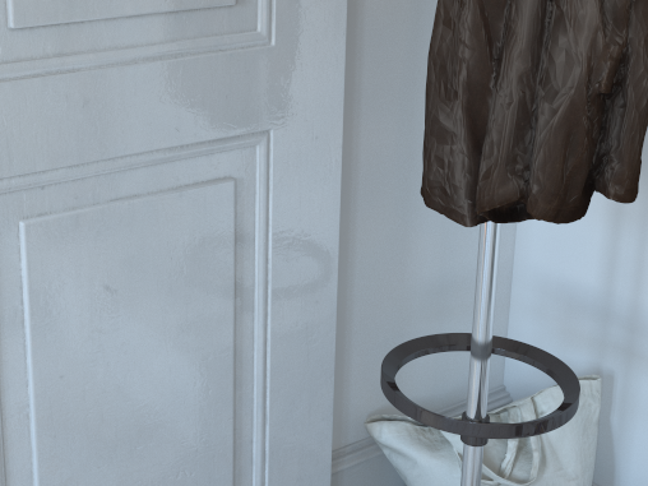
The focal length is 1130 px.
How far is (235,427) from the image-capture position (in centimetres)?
161

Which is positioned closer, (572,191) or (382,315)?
(572,191)

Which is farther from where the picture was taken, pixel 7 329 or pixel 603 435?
pixel 603 435

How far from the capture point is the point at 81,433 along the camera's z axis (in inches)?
56.4

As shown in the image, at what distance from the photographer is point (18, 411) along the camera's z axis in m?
1.37

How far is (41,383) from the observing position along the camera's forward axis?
4.50ft

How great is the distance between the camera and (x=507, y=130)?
125 cm

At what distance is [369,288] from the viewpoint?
182 cm

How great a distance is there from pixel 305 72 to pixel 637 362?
2.51 feet

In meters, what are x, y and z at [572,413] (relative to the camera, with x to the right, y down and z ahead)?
(0.30, 0.21, 1.45)

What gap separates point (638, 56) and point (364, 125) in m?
0.56

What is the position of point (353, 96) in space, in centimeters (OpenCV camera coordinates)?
(4, -22, 167)

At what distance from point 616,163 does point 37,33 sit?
65 centimetres

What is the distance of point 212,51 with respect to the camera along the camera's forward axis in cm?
139

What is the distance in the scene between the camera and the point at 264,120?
1.47 metres

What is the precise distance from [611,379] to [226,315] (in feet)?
2.37

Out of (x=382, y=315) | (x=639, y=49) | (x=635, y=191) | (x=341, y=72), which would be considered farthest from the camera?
(x=382, y=315)

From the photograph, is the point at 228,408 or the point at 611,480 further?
the point at 611,480

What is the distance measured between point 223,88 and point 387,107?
380 millimetres

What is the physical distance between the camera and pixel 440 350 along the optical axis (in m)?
1.61

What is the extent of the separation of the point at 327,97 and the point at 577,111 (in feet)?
1.35

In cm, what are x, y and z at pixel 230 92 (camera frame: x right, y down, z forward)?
(-12, -19, 142)

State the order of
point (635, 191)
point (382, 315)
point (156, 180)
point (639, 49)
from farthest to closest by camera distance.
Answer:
point (382, 315) > point (156, 180) > point (635, 191) > point (639, 49)
